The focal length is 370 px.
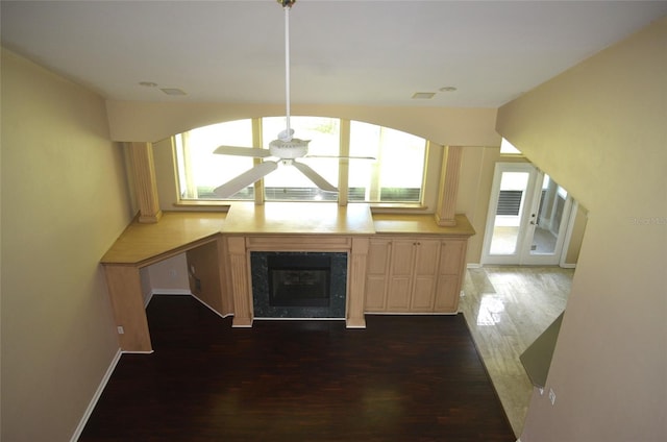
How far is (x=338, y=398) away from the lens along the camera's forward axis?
467 centimetres

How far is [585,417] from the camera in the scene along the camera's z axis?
116 inches

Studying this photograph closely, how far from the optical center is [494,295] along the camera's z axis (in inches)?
270

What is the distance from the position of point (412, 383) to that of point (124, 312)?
3980mm

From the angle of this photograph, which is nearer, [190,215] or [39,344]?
[39,344]

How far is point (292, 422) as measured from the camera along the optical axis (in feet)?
14.2

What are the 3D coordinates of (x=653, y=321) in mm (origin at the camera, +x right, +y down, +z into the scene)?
(1934, 607, 2240)

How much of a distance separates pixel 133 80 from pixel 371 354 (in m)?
4.58

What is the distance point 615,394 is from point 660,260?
3.46 feet

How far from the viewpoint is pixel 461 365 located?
5230mm

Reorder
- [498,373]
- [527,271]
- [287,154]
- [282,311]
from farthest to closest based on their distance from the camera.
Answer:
[527,271] > [282,311] > [498,373] > [287,154]

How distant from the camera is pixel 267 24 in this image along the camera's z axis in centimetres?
228

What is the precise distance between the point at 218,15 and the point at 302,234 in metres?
3.48

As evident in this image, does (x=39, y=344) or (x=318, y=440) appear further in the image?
(x=318, y=440)

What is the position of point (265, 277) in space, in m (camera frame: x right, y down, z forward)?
(-1.07, 0.89, 5.80)

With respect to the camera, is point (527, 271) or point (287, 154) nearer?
point (287, 154)

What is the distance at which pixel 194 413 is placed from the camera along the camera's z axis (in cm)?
442

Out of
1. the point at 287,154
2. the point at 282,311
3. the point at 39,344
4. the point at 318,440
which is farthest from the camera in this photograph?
the point at 282,311

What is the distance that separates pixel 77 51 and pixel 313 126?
11.3 ft

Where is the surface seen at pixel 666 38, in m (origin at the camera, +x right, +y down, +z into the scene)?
(1.88, -1.03, 2.09)

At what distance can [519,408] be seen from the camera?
4.54m

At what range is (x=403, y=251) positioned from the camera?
585 cm

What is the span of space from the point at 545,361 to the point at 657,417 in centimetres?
163
